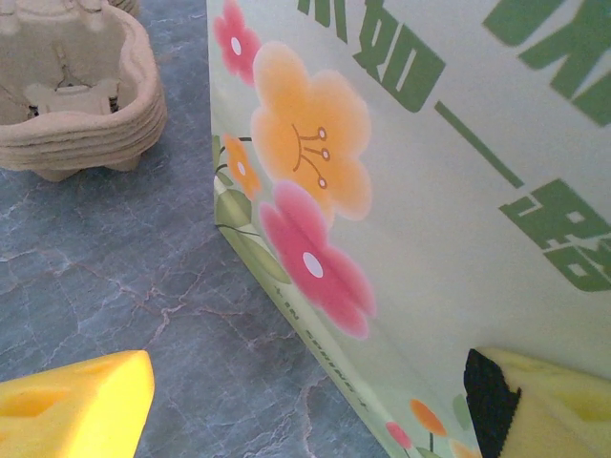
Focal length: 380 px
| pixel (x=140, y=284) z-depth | 23 cm |
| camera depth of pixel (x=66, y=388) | 7 cm |
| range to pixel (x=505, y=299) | 8 cm |
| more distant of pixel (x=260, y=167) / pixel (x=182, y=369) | pixel (x=182, y=369) |
